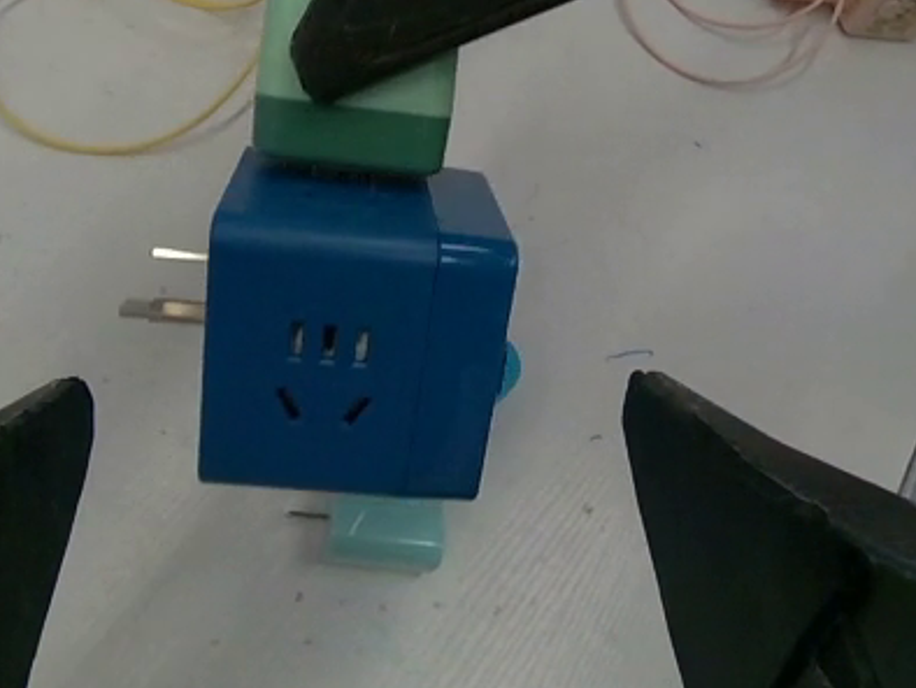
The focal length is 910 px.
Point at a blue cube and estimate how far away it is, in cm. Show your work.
Location: (361, 294)
Opposite edges: (345, 490), (369, 180)
Size in the image = √((369 − 345)² + (490 − 180)²) = 311 px
True size ≈ 6.3 cm
Distance = focal length × true size / size in the image = 910 × 6.3 / 311 = 18.4 cm
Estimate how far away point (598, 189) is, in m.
0.45
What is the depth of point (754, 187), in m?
0.48
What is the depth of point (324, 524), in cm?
34.6
